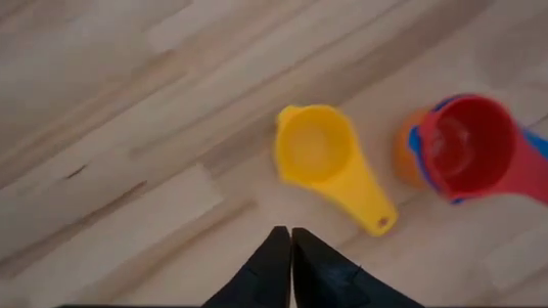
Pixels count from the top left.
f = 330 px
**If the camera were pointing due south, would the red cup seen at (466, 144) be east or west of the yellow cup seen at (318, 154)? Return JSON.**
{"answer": "west"}

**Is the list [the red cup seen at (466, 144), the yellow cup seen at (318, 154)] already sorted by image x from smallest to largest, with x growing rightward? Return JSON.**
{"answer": "no"}

